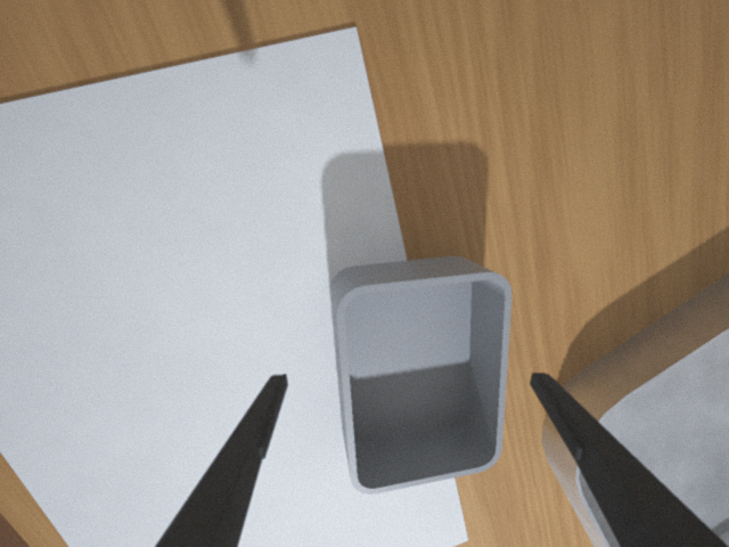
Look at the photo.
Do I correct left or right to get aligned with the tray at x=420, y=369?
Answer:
Right!
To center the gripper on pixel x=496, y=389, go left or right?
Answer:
right
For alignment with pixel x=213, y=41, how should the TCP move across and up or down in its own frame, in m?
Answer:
The offset is 0.078 m to the left and 0.104 m up.
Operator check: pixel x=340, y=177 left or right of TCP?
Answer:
Should be left.
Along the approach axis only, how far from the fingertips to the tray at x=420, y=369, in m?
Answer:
I'd say 0.070 m.
